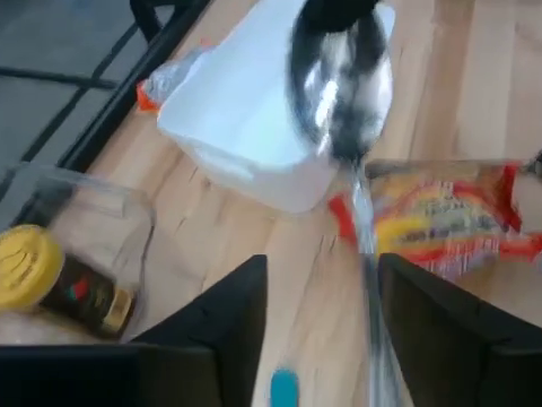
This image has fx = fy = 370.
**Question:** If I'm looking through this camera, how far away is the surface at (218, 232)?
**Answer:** Roughly 32.9cm.

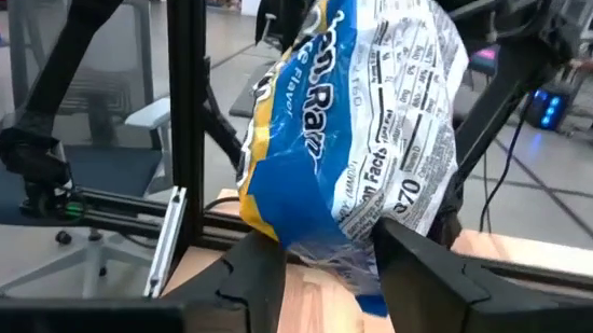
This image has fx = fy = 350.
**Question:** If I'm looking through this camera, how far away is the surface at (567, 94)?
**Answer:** Roughly 433.3cm.

